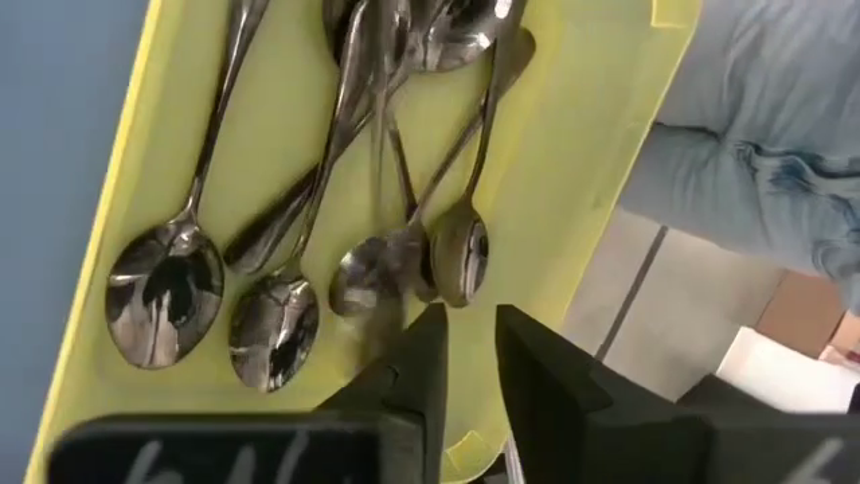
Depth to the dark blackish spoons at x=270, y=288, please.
about 19cm

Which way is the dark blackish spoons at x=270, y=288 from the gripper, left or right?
left

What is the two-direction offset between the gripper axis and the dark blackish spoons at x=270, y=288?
left: 8cm, down: 3cm

